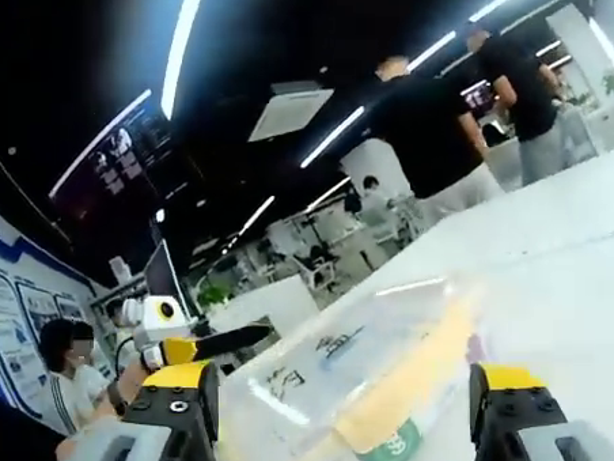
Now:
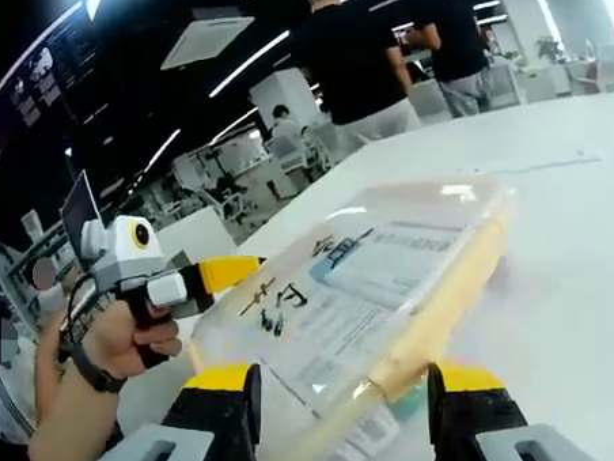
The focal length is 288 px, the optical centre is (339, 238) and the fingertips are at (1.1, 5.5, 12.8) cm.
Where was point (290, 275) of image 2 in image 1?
[296, 363]
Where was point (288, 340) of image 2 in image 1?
[286, 406]
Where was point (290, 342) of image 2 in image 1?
[287, 407]
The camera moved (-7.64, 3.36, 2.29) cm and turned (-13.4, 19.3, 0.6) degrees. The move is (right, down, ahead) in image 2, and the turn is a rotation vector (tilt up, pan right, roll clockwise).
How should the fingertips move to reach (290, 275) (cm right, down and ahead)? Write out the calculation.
In image 1: (296, 363)
Lens distortion: small
With the camera's turn undone = (296, 363) rotated by (13.4, -19.3, -0.6) degrees = (196, 299)
Parallax in x = 196 - 290 = -94 px
Pixels from centre = 196 - 339 = -143 px
Depth = (focal length * move right - pixels from centre * move ahead) / parallax = (288 * (-7.64) - (-143) * 2.29) / (-94) = (-2200.32 - (-327.47)) / (-94) = -1872.85 / (-94) = 19.9 cm
Right of the camera = (x - centre x) * depth / focal length = (290 - 339) * 19.9 / 288 = -3.4 cm
Down from the camera = (y - centre y) * depth / focal length = (275 - 238) * 19.9 / 288 = 2.6 cm
From the fingertips = (right, down, depth) - fingertips = (-3.4, 2.6, 19.9) - (1.1, 5.5, 12.8) = (-4.5, -2.9, 7.1) cm
Between the fingers? no
